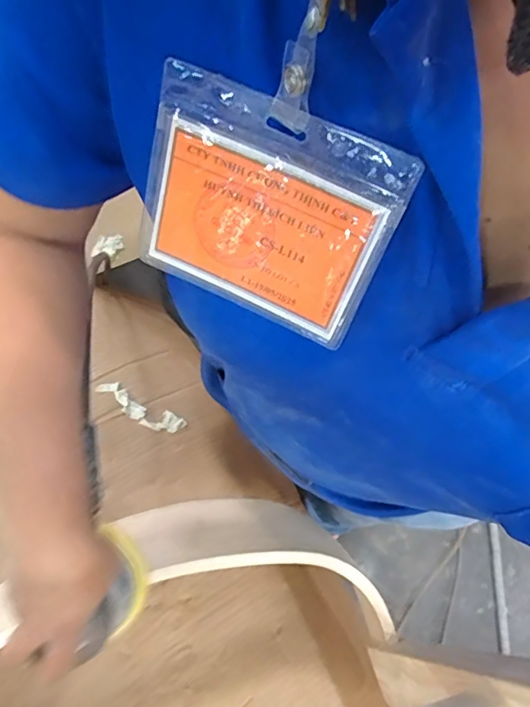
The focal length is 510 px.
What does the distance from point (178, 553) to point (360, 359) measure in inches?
14.78

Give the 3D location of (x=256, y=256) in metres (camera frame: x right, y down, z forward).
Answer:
(-0.004, -0.041, 0.216)

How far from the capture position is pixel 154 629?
614 millimetres

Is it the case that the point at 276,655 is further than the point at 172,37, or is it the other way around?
the point at 276,655

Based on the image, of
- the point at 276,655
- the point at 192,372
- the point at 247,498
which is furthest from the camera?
the point at 192,372

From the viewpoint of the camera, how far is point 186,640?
2.009 feet

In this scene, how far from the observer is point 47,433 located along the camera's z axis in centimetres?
35.8

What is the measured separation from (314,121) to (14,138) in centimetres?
16.7

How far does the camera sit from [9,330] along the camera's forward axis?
336mm

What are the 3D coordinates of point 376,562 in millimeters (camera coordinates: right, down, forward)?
(280, 522, 1284)

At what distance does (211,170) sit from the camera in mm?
203

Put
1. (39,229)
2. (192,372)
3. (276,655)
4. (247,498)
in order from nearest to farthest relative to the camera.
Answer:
1. (39,229)
2. (276,655)
3. (247,498)
4. (192,372)

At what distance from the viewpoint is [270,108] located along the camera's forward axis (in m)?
0.183

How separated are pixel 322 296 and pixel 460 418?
8.4cm

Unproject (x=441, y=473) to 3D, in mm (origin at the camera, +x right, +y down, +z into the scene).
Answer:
(90, 62, 264)

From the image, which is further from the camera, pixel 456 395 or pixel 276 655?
pixel 276 655

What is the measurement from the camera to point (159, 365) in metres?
0.758

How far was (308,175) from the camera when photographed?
19.2 cm

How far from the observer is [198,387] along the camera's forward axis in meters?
0.750

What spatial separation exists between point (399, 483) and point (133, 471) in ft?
1.479

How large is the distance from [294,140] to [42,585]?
13.50 inches

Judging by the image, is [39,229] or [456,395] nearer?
[456,395]

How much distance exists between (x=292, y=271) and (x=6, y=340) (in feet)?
0.720
